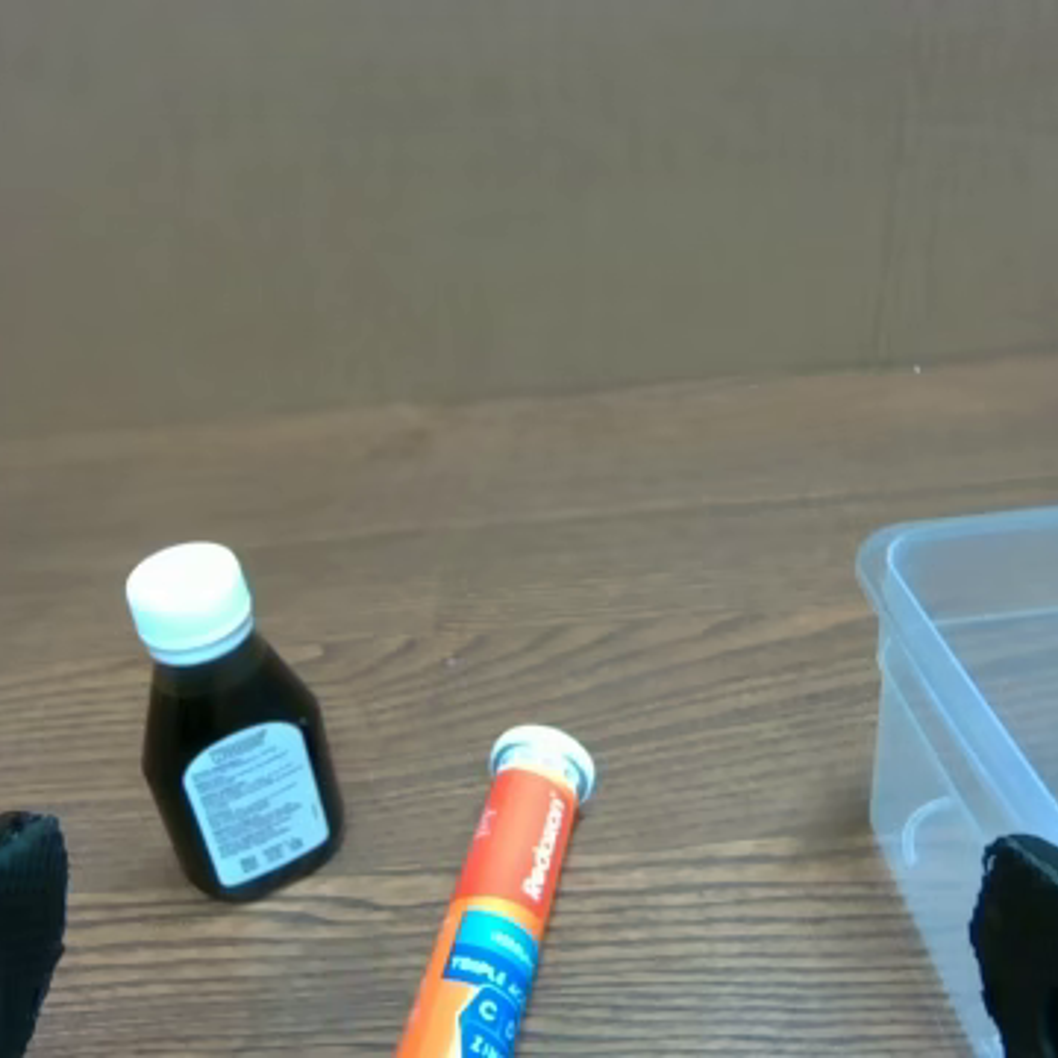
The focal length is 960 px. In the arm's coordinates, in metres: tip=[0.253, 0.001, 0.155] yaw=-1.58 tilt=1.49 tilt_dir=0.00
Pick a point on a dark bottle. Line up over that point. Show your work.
Dark bottle: at (236, 753)
Going straight down, the gripper lands: below the picture
Error right in the picture ~ -0.086 m
Error up in the picture ~ 0.132 m
Picture right, in the arm's axes = (cos(yaw), sin(yaw)) = (cos(-1.58), sin(-1.58)) = (-0.009, -1.000)
Picture up, in the arm's axes = (-sin(yaw), cos(yaw)) = (1.000, -0.009)
Move = error right * picture right + error up * picture up = -0.086 * (-0.009, -1.000) + 0.132 * (1.000, -0.009) = (0.133, 0.085) m
Goal = tip + move = (0.253, 0.001) + (0.133, 0.085) = (0.386, 0.086) m
Length of the move = sqrt(0.133**2 + 0.085**2) = 0.158 m
Lined up before moving (within 0.02 m)? 0.158 >= 0.02, so no
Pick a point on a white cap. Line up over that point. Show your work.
White cap: at (192, 601)
Going straight down, the gripper lands: below the picture
Error right in the picture ~ -0.089 m
Error up in the picture ~ 0.142 m
Picture right, in the arm's axes = (cos(yaw), sin(yaw)) = (cos(-1.58), sin(-1.58)) = (-0.009, -1.000)
Picture up, in the arm's axes = (-sin(yaw), cos(yaw)) = (1.000, -0.009)
Move = error right * picture right + error up * picture up = -0.089 * (-0.009, -1.000) + 0.142 * (1.000, -0.009) = (0.143, 0.088) m
Goal = tip + move = (0.253, 0.001) + (0.143, 0.088) = (0.396, 0.089) m
Length of the move = sqrt(0.143**2 + 0.088**2) = 0.168 m
Lined up before moving (within 0.02 m)? 0.168 >= 0.02, so no
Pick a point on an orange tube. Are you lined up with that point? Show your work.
Orange tube: at (486, 959)
Going straight down, the gripper lands: below the picture
Error right in the picture ~ -0.017 m
Error up in the picture ~ 0.086 m
Picture right, in the arm's axes = (cos(yaw), sin(yaw)) = (cos(-1.58), sin(-1.58)) = (-0.009, -1.000)
Picture up, in the arm's axes = (-sin(yaw), cos(yaw)) = (1.000, -0.009)
Move = error right * picture right + error up * picture up = -0.017 * (-0.009, -1.000) + 0.086 * (1.000, -0.009) = (0.086, 0.016) m
Goal = tip + move = (0.253, 0.001) + (0.086, 0.016) = (0.339, 0.017) m
Length of the move = sqrt(0.086**2 + 0.016**2) = 0.087 m
Lined up (within 0.02 m)? 0.087 >= 0.02, so no
